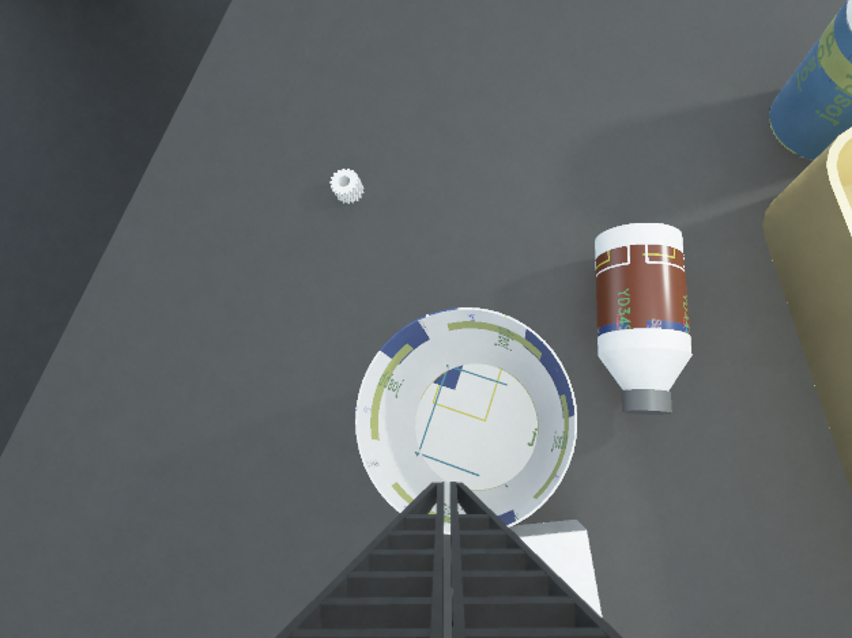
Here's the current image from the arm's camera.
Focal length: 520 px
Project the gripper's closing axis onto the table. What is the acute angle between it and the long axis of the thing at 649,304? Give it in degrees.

86

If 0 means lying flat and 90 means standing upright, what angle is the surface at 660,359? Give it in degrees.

36

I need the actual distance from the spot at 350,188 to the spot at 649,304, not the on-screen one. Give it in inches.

9.6

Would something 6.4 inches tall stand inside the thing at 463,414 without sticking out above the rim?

nope

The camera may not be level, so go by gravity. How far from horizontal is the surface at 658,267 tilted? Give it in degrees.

11

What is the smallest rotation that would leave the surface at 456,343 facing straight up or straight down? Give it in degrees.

78

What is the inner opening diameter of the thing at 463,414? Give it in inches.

4.6

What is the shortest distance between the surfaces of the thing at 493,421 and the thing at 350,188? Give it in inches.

6.1

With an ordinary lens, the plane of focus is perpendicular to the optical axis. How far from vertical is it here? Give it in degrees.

73

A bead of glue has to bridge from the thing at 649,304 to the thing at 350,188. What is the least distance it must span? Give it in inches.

7.6

